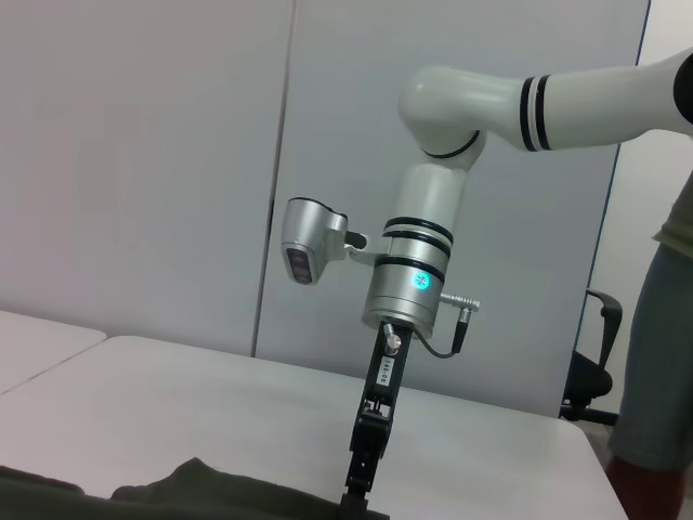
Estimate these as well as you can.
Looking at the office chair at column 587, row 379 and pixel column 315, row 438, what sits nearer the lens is pixel column 315, row 438.
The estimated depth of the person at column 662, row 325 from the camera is 36.0 inches.
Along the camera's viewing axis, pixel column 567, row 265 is 31.3 inches out.
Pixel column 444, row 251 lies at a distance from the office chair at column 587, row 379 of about 59.2 inches.
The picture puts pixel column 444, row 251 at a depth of 20.4 inches.
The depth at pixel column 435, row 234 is 20.2 inches.
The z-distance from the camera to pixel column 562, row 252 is 31.2 inches.
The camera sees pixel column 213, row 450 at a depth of 23.4 inches.
